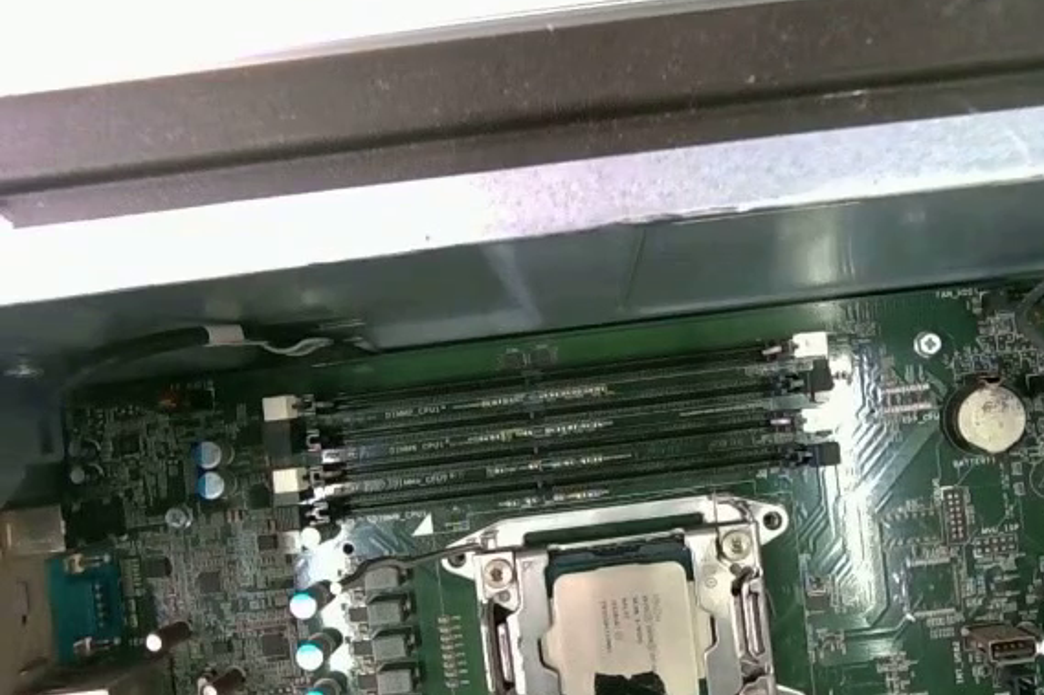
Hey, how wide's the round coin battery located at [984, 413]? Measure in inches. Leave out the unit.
0.9
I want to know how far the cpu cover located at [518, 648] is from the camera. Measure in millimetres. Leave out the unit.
209
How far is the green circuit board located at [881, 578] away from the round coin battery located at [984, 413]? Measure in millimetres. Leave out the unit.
57
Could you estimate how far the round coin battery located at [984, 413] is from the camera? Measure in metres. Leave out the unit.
0.209
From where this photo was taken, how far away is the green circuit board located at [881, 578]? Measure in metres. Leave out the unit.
0.216
